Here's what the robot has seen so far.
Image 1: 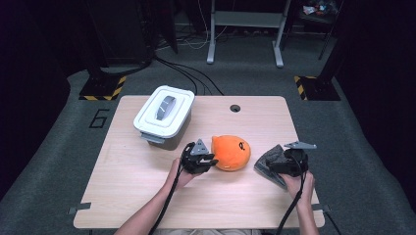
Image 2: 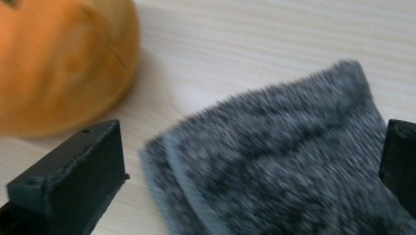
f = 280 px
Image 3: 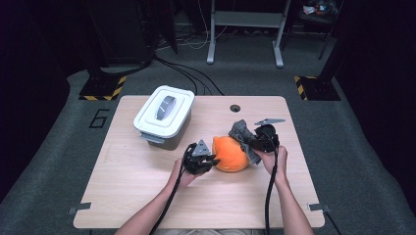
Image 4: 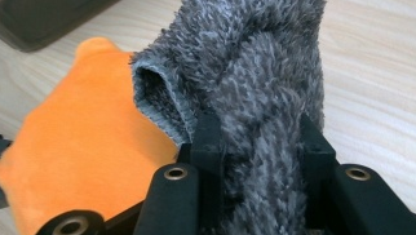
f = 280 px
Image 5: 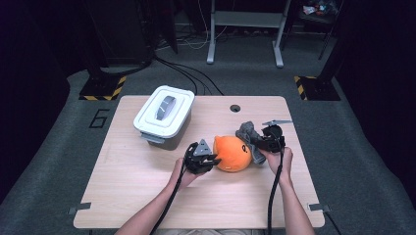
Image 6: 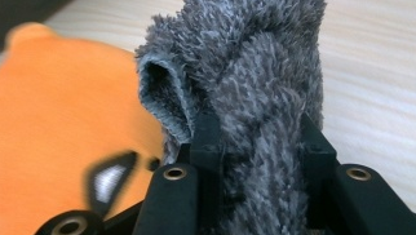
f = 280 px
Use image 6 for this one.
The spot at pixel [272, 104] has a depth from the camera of 3.0 in.
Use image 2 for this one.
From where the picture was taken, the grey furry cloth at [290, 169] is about 5.3 in away.
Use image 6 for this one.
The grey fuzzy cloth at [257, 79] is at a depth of 3.1 in.
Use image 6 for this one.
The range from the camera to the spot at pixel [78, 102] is 5.3 in.
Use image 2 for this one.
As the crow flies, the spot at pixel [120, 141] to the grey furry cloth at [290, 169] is 3.2 in.
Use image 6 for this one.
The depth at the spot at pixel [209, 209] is 2.9 in.
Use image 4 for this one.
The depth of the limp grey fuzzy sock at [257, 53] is 3.2 in.
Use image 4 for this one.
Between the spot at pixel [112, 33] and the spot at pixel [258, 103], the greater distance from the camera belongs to the spot at pixel [112, 33].
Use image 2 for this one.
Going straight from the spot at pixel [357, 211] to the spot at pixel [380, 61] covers 5.1 in.
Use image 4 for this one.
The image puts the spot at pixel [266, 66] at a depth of 3.2 in.
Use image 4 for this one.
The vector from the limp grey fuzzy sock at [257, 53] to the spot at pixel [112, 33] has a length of 9.9 in.
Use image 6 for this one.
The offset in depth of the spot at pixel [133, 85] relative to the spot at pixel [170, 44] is 1.7 in.
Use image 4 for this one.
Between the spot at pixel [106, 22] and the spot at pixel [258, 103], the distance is 11.0 in.
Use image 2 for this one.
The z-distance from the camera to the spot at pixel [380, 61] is 7.6 in.
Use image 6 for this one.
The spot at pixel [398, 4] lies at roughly 8.7 in from the camera.
